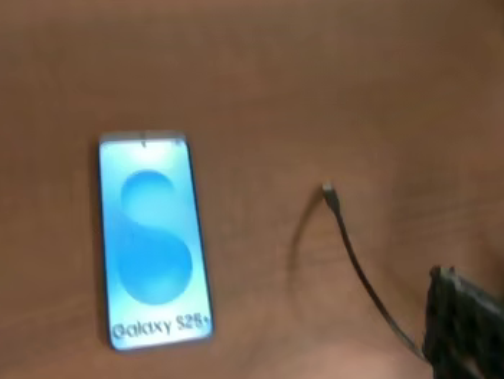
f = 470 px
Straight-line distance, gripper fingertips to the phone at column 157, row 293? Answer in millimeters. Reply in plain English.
Right now, the phone is 259 millimeters from the gripper tips.
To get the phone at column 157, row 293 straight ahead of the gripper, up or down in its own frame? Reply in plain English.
For pointing at the phone at column 157, row 293, the required vertical shift in the tool frame is down.
